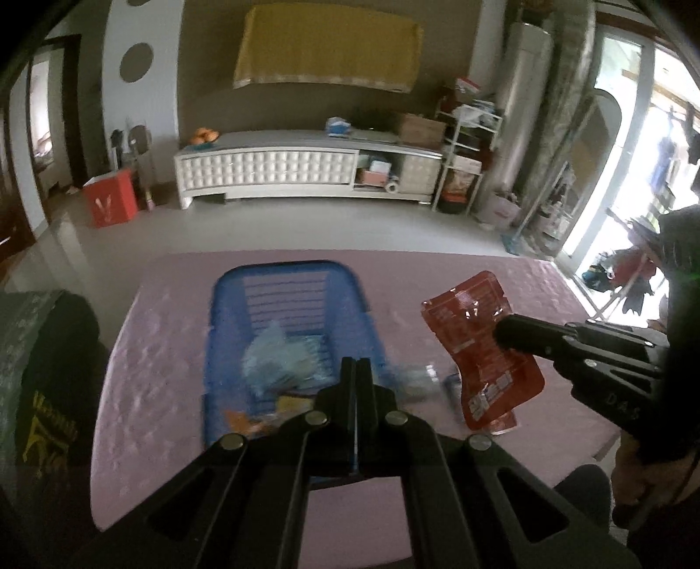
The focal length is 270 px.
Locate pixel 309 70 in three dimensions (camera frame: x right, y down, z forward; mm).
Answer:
(-264, -1330, 1170)

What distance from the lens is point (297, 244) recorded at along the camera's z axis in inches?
49.93

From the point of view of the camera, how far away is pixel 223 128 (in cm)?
135.7

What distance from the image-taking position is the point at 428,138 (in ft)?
4.764

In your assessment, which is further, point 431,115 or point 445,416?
point 431,115

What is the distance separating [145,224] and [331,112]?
4.507 feet

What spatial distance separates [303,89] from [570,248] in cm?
215.1

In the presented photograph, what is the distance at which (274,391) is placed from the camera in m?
0.323

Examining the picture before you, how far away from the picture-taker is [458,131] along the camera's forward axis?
1347 mm

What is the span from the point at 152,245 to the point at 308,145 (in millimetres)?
1024

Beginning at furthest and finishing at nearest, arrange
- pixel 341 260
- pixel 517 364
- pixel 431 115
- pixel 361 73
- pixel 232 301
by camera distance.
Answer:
pixel 431 115
pixel 361 73
pixel 341 260
pixel 232 301
pixel 517 364

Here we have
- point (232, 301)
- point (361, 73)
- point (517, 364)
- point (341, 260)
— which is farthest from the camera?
point (361, 73)

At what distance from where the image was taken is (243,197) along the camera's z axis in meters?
1.452

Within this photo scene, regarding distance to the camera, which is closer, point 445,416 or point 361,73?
point 445,416

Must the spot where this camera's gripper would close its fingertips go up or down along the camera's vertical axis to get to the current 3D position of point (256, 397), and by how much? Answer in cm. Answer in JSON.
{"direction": "down", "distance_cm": 9.9}

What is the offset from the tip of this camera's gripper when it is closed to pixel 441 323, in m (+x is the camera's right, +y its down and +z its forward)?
(0.051, -0.018, 0.020)

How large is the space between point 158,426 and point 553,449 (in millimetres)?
592

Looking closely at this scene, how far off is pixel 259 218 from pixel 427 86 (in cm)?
143.3

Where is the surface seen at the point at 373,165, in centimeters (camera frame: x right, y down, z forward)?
(11.9, -78.7, 150.3)

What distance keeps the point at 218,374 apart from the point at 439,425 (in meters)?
0.283

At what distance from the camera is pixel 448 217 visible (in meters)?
1.710

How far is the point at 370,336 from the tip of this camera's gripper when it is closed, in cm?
14.0

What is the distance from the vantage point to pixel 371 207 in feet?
5.345

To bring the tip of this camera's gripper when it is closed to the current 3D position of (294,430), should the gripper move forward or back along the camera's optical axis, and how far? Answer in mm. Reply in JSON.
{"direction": "back", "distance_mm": 57}

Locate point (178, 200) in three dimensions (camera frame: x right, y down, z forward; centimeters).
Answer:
(-118.7, -63.1, 144.7)

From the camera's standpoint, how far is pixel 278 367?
0.302m

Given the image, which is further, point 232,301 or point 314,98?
point 314,98
